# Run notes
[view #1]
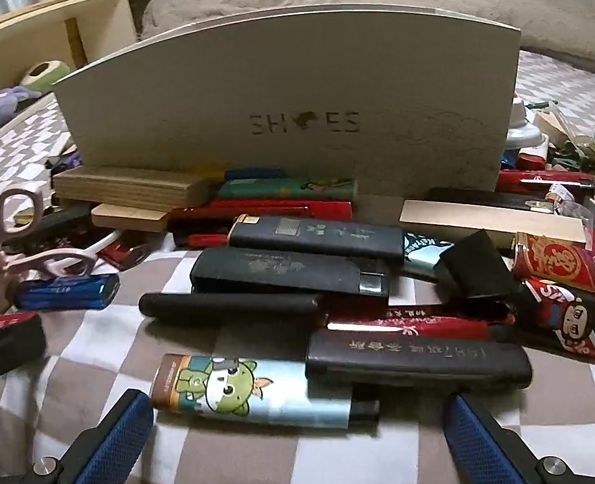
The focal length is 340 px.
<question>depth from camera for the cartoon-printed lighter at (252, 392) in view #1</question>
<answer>0.102 m</answer>
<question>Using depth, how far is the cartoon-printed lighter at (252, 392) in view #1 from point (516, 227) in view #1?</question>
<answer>0.136 m</answer>
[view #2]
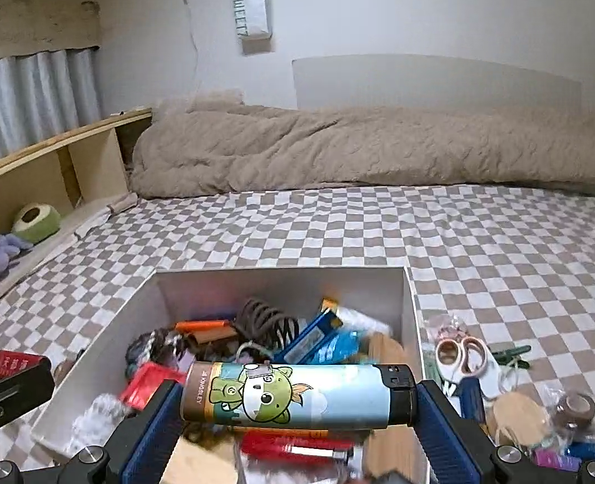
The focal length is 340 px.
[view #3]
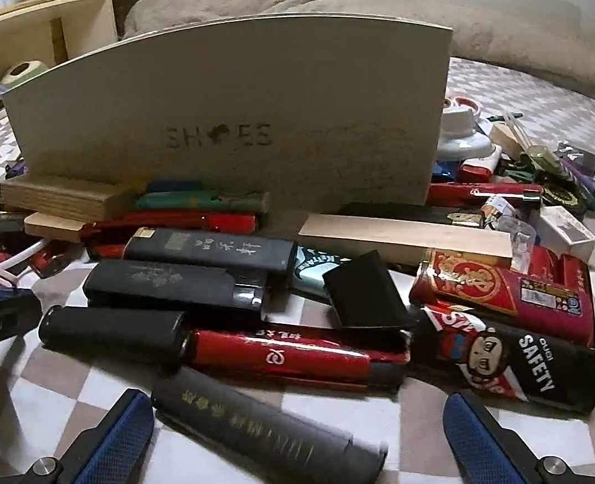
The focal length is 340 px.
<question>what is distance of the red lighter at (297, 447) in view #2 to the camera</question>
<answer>0.206 m</answer>
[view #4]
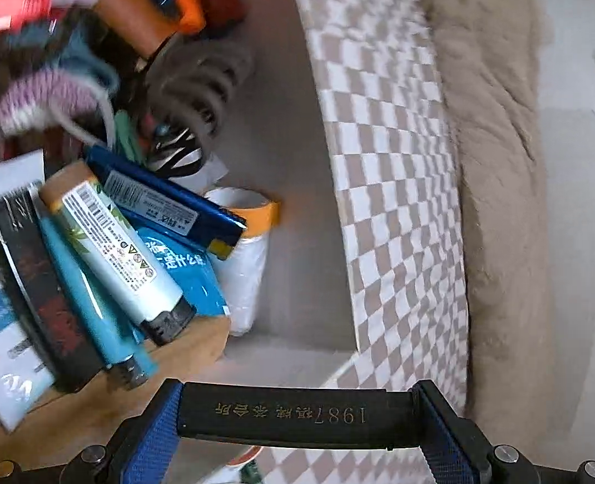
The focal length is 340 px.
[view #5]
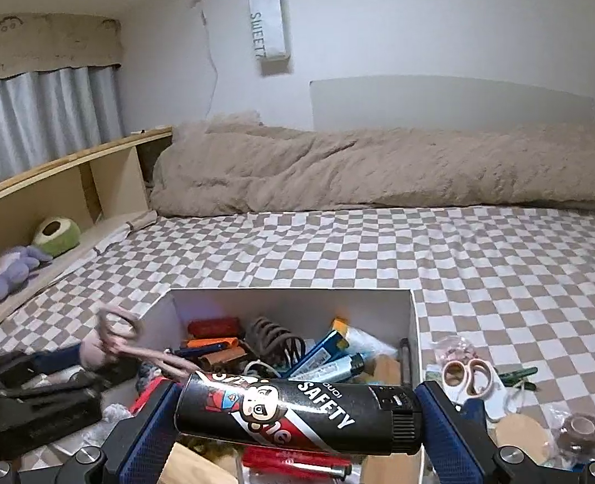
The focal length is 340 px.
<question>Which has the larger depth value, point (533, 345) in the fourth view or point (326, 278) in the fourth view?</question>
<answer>Point (533, 345) in the fourth view</answer>
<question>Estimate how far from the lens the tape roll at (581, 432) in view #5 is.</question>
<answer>0.201 m</answer>
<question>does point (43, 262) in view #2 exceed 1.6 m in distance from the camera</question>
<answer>No</answer>
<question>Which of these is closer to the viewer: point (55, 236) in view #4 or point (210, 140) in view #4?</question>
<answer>Point (55, 236) in view #4</answer>
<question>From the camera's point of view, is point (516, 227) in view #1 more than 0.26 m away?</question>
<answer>No</answer>
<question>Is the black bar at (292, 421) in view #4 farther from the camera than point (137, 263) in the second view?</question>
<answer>No</answer>
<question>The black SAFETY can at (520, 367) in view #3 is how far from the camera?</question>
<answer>0.093 m</answer>
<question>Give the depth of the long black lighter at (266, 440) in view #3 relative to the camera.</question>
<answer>0.084 m</answer>
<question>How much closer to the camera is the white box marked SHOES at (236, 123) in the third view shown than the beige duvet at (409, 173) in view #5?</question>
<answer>0.759 m</answer>
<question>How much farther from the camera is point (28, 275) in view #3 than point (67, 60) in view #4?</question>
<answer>0.062 m</answer>
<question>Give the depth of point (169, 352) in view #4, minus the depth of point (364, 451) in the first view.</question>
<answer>0.063 m</answer>
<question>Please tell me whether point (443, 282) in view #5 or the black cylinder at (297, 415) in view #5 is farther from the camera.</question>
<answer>Point (443, 282) in view #5</answer>
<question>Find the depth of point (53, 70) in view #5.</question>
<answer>0.956 m</answer>
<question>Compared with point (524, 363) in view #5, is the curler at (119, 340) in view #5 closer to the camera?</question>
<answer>Yes</answer>
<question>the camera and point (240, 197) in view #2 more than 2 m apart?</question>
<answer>No</answer>
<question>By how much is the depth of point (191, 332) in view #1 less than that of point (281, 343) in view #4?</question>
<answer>0.072 m</answer>
